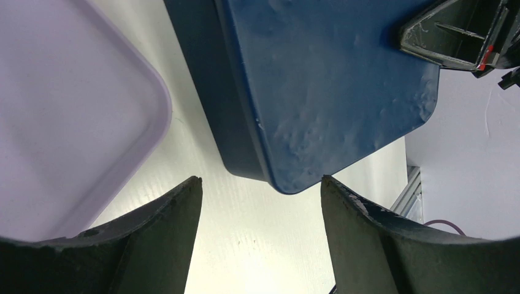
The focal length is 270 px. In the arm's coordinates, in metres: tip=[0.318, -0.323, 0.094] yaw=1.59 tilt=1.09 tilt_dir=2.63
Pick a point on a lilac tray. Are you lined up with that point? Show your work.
Lilac tray: at (85, 102)
Going straight down, the gripper lands at: (187, 171)
Gap right in the picture ~ -0.068 m
Gap up in the picture ~ 0.046 m
Picture right, in the arm's axes = (cos(yaw), sin(yaw)) = (cos(1.59), sin(1.59)) = (-0.019, 1.000)
Picture up, in the arm's axes = (-sin(yaw), cos(yaw)) = (-1.000, -0.019)
Move = gap right * picture right + gap up * picture up = -0.068 * (-0.019, 1.000) + 0.046 * (-1.000, -0.019) = (-0.045, -0.069) m
Goal = tip + move = (0.318, -0.323) + (-0.045, -0.069) = (0.273, -0.392) m
Distance to move = sqrt((-0.045)**2 + (-0.069)**2) = 0.082 m
Lined up (within 0.02 m)? 0.082 >= 0.02, so no
